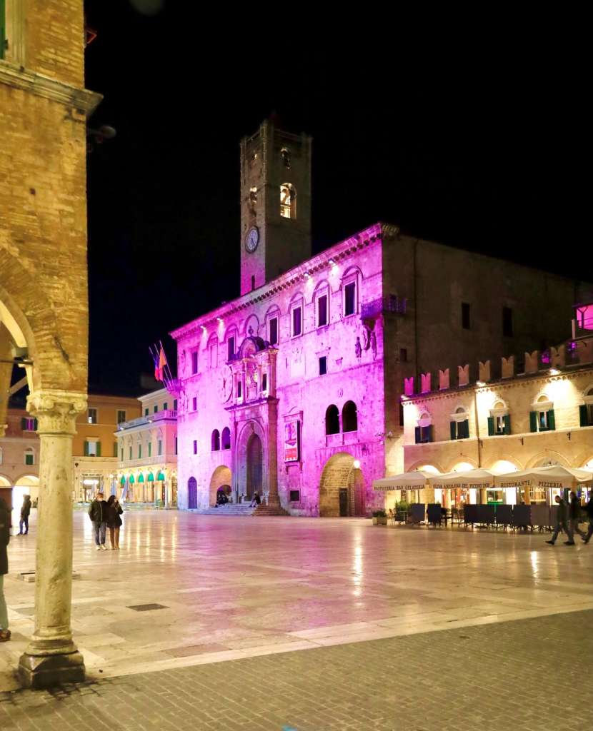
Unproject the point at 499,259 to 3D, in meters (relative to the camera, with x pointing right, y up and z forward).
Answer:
(11.85, 6.21, 44.88)

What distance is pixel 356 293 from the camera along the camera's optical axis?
4203 centimetres

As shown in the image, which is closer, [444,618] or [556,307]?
[444,618]

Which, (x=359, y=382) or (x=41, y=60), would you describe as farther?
(x=359, y=382)

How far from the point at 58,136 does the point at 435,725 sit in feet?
20.3

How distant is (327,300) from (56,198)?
3772 cm

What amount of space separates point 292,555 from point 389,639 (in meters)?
10.6

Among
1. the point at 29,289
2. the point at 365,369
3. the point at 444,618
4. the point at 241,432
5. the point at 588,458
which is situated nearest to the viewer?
the point at 29,289

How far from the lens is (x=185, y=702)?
5.93 meters

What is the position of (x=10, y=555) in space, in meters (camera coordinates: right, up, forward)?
(-7.30, -4.84, 19.56)

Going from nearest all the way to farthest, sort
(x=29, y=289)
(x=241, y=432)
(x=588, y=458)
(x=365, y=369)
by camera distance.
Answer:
(x=29, y=289), (x=588, y=458), (x=365, y=369), (x=241, y=432)

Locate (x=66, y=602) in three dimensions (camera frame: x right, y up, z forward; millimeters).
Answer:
(-2071, -2135, 6895)

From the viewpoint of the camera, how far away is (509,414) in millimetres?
33875

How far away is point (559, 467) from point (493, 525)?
149 inches

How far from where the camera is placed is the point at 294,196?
54.8 meters

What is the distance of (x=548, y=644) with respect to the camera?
7.82m

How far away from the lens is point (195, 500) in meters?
61.9

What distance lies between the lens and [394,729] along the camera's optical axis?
5262 mm

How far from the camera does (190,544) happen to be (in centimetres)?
2306

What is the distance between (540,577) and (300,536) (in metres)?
13.7

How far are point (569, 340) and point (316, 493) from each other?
18.2 meters

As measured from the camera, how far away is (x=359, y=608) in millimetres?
10148
